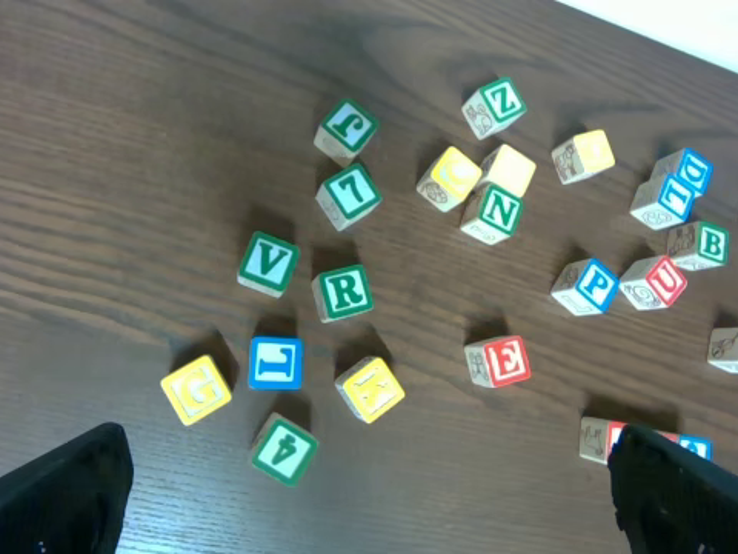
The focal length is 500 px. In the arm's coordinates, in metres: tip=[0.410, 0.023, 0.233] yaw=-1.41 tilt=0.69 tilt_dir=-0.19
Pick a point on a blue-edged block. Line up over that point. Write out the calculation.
Blue-edged block: pixel (275, 351)
Where the gripper would land: (265, 394)
Error right in the image ≈ 0.003 m
Error up in the image ≈ 0.027 m
Image right, in the arm's axes = (cos(yaw), sin(yaw)) = (cos(-1.41), sin(-1.41)) = (0.160, -0.987)
Image up, in the arm's axes = (-sin(yaw), cos(yaw)) = (0.987, 0.160)
Move = error right · image right + error up · image up = 0.003 · (0.160, -0.987) + 0.027 · (0.987, 0.160) = (0.027, 0.001) m
Target = tip + move = (0.410, 0.023) + (0.027, 0.001) = (0.437, 0.024) m
Length of the move = √(0.027² + 0.001²) = 0.027 m
Lined up already (within 0.02 m)? 0.027 ≥ 0.02, so no
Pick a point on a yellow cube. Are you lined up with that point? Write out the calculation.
Yellow cube: pixel (197, 391)
Where the gripper would land: (265, 394)
Error right in the image ≈ -0.040 m
Error up in the image ≈ 0.003 m
Image right, in the arm's axes = (cos(yaw), sin(yaw)) = (cos(-1.41), sin(-1.41)) = (0.160, -0.987)
Image up, in the arm's axes = (-sin(yaw), cos(yaw)) = (0.987, 0.160)
Move = error right · image right + error up · image up = -0.040 · (0.160, -0.987) + 0.003 · (0.987, 0.160) = (-0.003, 0.040) m
Target = tip + move = (0.410, 0.023) + (-0.003, 0.040) = (0.407, 0.063) m
Length of the move = √((-0.003)² + 0.040²) = 0.040 m
Lined up (within 0.02 m)? 0.040 ≥ 0.02, so no
